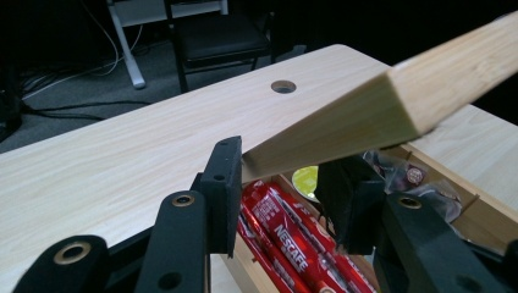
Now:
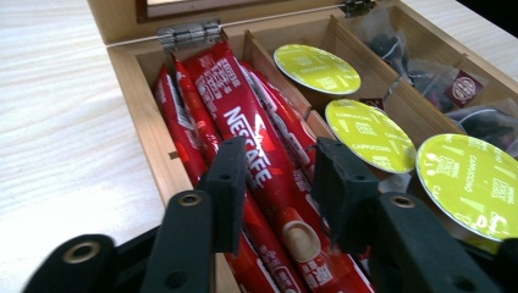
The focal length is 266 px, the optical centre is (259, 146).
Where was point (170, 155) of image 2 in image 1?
[252, 260]
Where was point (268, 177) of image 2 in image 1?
[306, 265]
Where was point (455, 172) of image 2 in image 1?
hidden
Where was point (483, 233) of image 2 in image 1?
hidden
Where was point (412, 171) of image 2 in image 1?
hidden
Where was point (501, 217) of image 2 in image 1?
hidden
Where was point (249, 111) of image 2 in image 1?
[287, 226]
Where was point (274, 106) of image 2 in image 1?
[299, 219]
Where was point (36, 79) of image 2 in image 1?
[133, 206]
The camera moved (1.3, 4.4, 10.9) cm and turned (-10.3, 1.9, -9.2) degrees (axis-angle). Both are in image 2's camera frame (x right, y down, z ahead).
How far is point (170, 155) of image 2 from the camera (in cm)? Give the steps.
Match in image 1: (252, 260)
Lens distortion: small
Without the rotation = (252, 260) rotated by (10.3, -1.9, 9.2) degrees = (230, 204)
Shift in x = 230 − 170 = 60 px
Pixels from centre = 230 − 259 = -29 px
Depth = (focal length × move right − pixels from centre × move ahead) ÷ shift = (266 × 1.3 − (-29) × 10.9) ÷ 60 = (345.8 − (-316.1)) ÷ 60 = 661.9 ÷ 60 = 11.0 cm
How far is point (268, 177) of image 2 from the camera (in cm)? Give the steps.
Match in image 1: (306, 265)
Lens distortion: small
Without the rotation = (306, 265) rotated by (10.3, -1.9, 9.2) degrees = (280, 216)
Shift in y = 216 − 177 = 39 px
Pixels from centre = 216 − 146 = 70 px
Depth = (focal length × move down − pixels from centre × move ahead) ÷ shift = (266 × 4.4 − 70 × 10.9) ÷ 39 = (1170.4 − 763) ÷ 39 = 407.4 ÷ 39 = 10.4 cm
